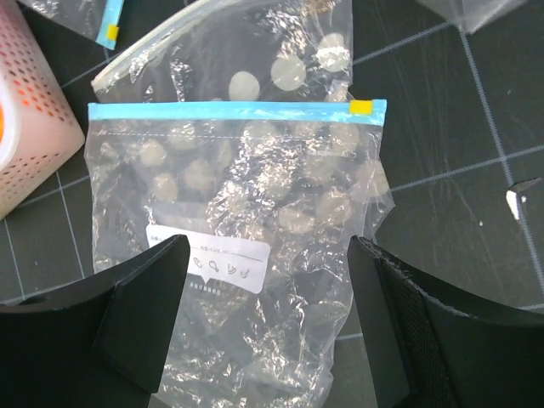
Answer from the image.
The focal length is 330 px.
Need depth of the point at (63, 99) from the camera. Looks like 34.9 centimeters.
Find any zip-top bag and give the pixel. (247, 221)
